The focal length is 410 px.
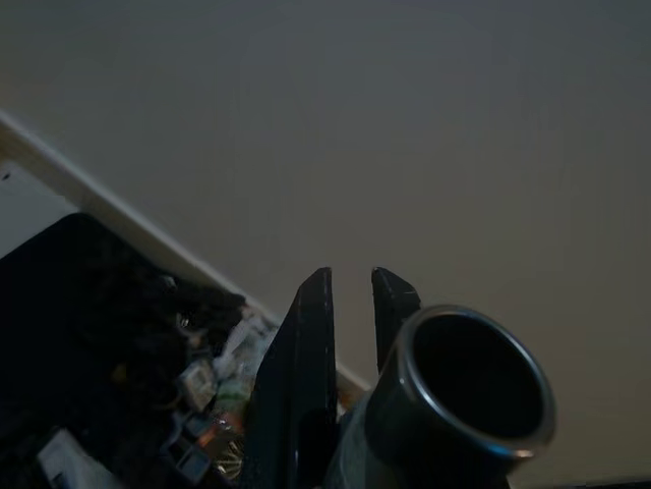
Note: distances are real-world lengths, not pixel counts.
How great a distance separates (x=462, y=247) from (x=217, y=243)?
413 millimetres

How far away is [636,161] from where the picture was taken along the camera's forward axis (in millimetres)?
409

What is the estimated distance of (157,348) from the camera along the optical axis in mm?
654

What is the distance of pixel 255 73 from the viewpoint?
1.600 ft

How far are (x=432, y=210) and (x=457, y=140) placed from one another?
0.099 m

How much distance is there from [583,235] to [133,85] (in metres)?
0.616

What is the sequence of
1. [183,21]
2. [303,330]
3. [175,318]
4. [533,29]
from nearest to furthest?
[303,330] < [533,29] < [183,21] < [175,318]

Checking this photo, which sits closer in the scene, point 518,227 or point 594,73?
point 594,73

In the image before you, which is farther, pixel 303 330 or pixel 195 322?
pixel 195 322

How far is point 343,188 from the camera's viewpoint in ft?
1.797

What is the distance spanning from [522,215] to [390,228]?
0.547ft

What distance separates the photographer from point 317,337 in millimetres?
91

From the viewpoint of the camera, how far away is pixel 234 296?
76.2 cm

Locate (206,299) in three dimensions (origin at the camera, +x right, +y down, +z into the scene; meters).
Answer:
(-0.221, 0.095, 0.749)

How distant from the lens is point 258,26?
452 mm

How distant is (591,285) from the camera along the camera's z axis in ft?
1.681

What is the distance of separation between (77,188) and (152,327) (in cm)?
29.4

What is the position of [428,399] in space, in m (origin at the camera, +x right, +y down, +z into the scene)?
(0.017, 0.025, 0.066)

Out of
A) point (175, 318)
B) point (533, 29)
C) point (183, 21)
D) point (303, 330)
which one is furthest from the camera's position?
point (175, 318)

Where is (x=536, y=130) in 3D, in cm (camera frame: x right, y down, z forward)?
(22.0, -12.2, 42.3)

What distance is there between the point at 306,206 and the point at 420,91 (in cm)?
22.8

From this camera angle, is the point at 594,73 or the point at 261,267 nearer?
the point at 594,73

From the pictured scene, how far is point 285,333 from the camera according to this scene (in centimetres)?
9.4
